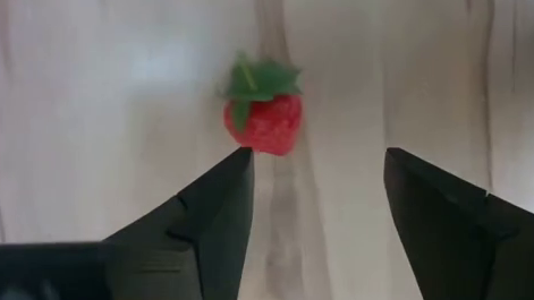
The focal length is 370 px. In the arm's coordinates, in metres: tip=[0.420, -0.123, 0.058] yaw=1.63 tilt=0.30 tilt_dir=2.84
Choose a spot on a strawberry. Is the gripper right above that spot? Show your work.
Strawberry: at (262, 113)
Spot straight below the gripper: (300, 131)
Offset right in the image: about -0.018 m
Offset up in the image: about 0.011 m
Image right, in the arm's axes = (cos(yaw), sin(yaw)) = (cos(1.63), sin(1.63)) = (-0.059, 0.998)
Image up, in the arm's axes = (-sin(yaw), cos(yaw)) = (-0.998, -0.059)
Move = offset right * image right + offset up * image up = -0.018 * (-0.059, 0.998) + 0.011 * (-0.998, -0.059) = (-0.010, -0.019) m
Target = tip + move = (0.420, -0.123) + (-0.010, -0.019) = (0.410, -0.142) m
Distance to move = sqrt((-0.010)^2 + (-0.019)^2) = 0.021 m
Lined up (within 0.02 m)? 0.021 >= 0.02, so no
